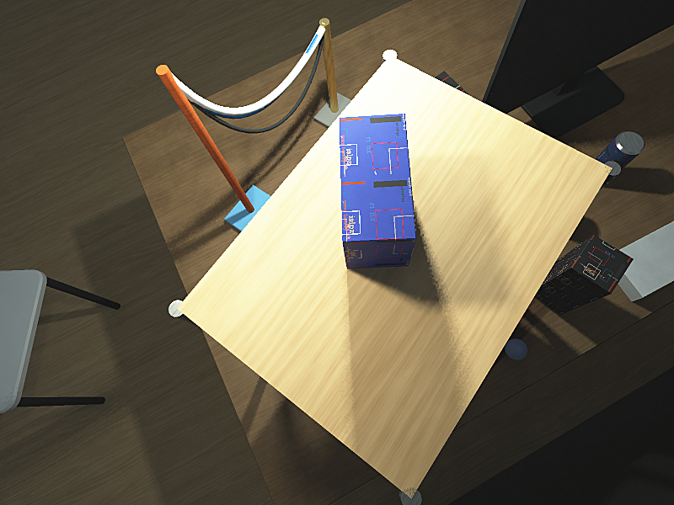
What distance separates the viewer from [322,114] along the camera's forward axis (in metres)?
1.014

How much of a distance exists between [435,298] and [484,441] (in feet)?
4.439

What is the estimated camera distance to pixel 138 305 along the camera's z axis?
1771 mm

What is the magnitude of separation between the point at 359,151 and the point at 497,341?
217mm

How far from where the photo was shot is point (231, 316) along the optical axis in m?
0.411

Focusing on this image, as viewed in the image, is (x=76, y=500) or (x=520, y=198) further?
(x=76, y=500)

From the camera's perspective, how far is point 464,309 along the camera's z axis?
397 millimetres

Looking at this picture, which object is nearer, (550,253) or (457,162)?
(550,253)

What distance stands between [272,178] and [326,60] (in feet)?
0.945

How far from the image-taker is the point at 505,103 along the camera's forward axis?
858 millimetres

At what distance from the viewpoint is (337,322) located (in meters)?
0.401

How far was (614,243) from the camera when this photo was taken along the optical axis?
0.873m

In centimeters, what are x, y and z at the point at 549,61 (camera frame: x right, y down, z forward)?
(41.0, -36.8, 79.8)

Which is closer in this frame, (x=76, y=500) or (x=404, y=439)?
(x=404, y=439)

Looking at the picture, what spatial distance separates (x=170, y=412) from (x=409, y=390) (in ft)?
4.980

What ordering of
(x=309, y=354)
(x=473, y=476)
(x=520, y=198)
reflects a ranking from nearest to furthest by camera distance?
(x=309, y=354)
(x=520, y=198)
(x=473, y=476)

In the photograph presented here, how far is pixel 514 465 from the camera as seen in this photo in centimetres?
145.7

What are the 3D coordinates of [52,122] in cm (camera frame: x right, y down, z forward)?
(-145.8, -66.7, 212.4)

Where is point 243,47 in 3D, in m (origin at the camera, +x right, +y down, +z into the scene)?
(-0.498, -1.087, 2.196)

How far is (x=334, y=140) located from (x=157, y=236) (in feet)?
5.308

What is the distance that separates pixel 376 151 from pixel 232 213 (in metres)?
0.636

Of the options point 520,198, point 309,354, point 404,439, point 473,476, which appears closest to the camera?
point 404,439

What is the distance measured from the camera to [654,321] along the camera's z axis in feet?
5.252
